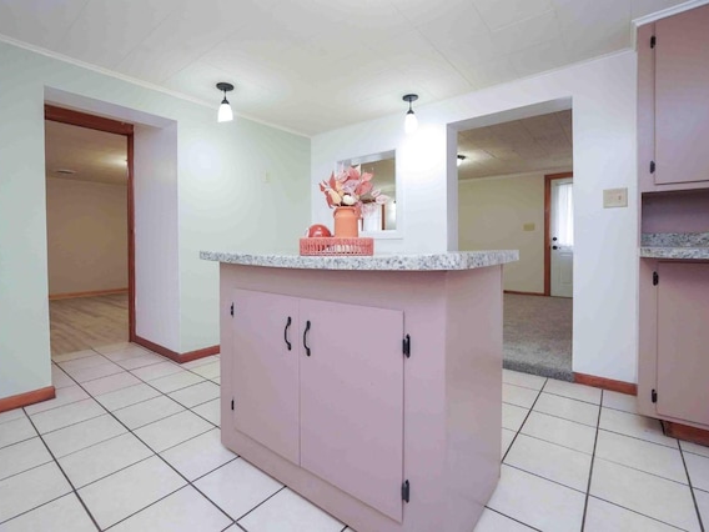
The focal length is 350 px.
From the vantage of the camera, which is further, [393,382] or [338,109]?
[338,109]

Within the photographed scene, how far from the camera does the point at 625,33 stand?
88.2 inches

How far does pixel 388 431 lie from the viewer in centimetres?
112

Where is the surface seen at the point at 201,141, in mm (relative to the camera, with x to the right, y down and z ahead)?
(-1419, -1150, 3177)

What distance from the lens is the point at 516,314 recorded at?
16.5 ft

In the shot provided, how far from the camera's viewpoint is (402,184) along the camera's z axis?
351 cm

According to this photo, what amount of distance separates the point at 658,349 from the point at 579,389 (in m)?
0.80

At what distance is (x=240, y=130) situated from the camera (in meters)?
3.50

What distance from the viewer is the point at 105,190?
7393mm

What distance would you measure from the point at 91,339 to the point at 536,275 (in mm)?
7210

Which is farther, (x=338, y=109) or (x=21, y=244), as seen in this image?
(x=338, y=109)

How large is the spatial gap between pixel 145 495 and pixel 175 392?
1106 millimetres

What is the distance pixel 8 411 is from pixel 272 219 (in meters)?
2.60

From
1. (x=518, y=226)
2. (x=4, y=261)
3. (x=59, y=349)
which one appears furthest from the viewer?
(x=518, y=226)

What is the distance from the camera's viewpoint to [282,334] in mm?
1413

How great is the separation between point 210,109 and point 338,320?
9.59 feet

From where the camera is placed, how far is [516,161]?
5.94 m

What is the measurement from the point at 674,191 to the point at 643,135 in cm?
35

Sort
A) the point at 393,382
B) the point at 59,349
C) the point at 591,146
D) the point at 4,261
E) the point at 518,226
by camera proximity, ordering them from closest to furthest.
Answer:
the point at 393,382
the point at 4,261
the point at 591,146
the point at 59,349
the point at 518,226

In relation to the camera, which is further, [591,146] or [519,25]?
[591,146]

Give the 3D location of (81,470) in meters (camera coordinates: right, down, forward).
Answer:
(-1.25, 0.93, 1.55)

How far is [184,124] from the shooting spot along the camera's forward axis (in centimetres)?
305

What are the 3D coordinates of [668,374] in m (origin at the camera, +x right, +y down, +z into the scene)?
(1.61, 0.55, 1.86)
